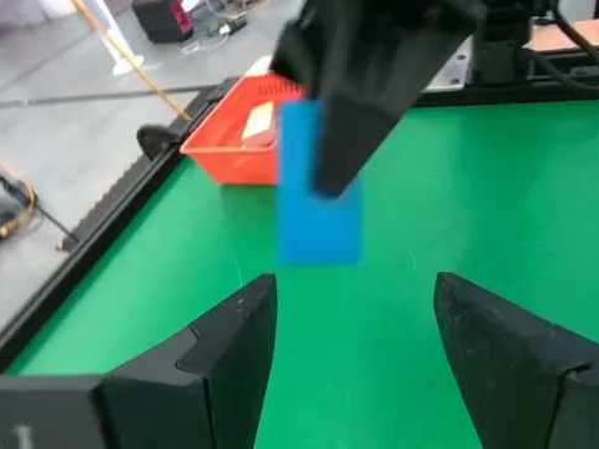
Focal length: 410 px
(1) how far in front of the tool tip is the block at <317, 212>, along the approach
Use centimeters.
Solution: 5.7 cm
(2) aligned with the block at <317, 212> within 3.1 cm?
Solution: Yes
